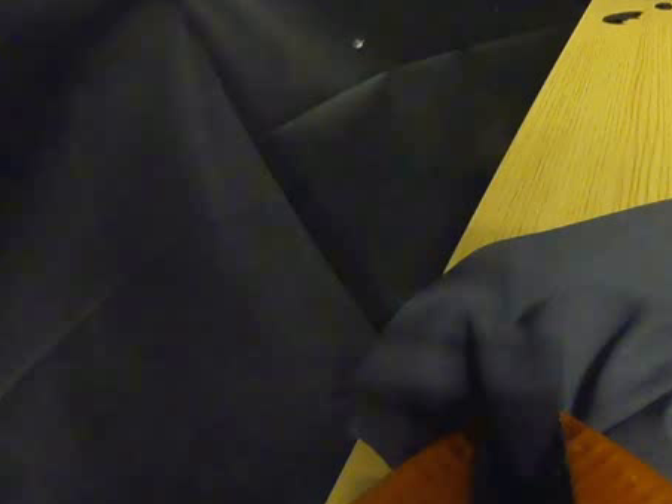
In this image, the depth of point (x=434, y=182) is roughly 58.9 cm.
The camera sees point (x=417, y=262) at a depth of 64.5 cm.
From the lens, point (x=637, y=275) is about 14.2 cm away.
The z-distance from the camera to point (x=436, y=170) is 58.1 cm.
